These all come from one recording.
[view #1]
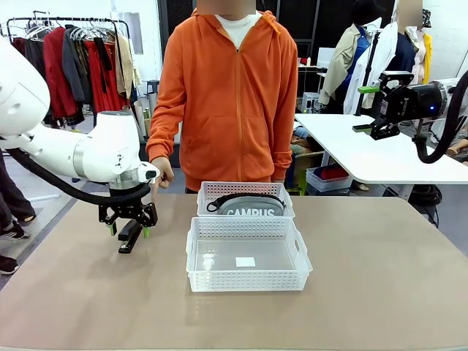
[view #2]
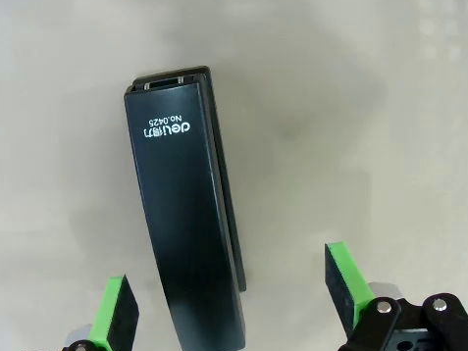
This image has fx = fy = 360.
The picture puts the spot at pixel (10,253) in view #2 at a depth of 18.1 centimeters.
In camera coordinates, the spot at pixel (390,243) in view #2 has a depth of 18.9 centimeters.
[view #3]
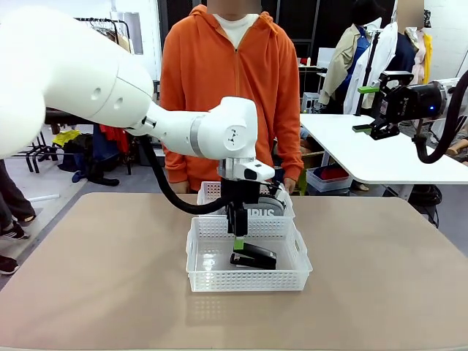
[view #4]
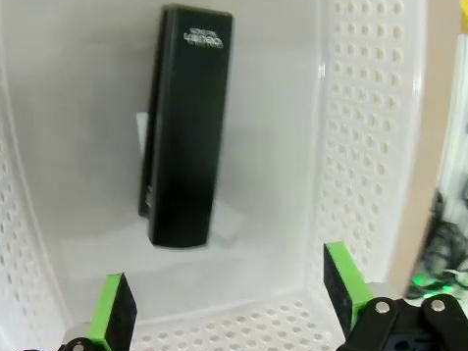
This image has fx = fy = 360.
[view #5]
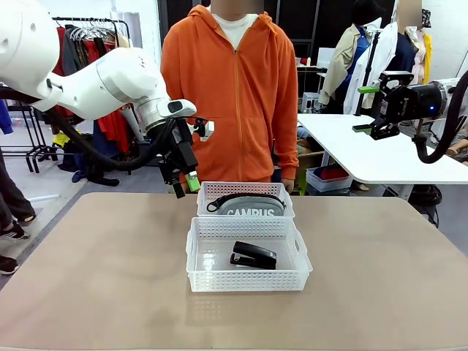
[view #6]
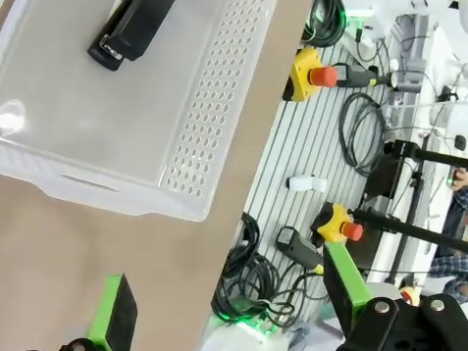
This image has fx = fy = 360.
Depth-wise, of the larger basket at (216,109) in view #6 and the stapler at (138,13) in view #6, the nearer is the stapler.
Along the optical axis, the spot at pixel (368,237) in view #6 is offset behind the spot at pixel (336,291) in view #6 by 76.0 centimeters.
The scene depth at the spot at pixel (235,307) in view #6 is 63.9 centimeters.
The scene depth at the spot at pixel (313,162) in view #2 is 16.6 centimeters.
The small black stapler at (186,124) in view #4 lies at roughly 15.0 centimeters from the camera.
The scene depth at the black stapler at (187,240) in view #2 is 12.5 centimeters.
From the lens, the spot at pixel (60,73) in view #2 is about 14.3 centimeters away.
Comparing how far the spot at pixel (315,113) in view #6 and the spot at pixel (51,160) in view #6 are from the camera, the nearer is the spot at pixel (51,160) in view #6.
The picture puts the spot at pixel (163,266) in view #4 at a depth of 23.0 centimeters.
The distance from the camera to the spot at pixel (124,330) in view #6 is 12.5 centimeters.
